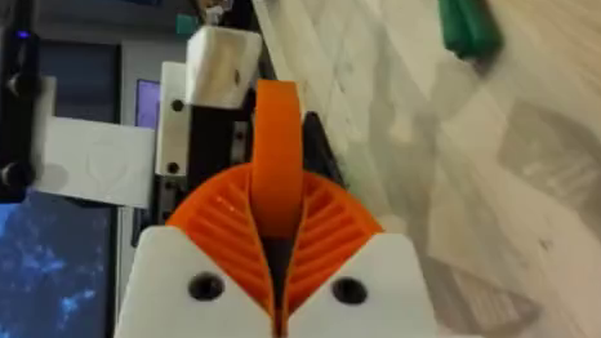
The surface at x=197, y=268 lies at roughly 11.8 centimeters from the camera.
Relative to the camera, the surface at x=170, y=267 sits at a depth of 11.8 centimeters.
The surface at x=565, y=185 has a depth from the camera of 26.2 centimeters.
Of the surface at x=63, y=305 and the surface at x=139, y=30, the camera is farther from the surface at x=139, y=30.
